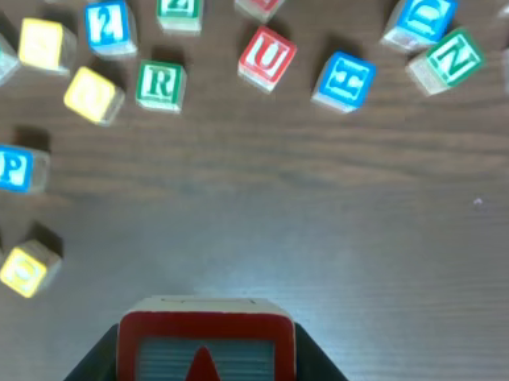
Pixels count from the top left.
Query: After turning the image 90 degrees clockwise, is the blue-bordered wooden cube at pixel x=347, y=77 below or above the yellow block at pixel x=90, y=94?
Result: Below
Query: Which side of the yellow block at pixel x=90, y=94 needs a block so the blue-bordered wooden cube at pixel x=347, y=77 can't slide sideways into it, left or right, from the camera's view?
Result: Right
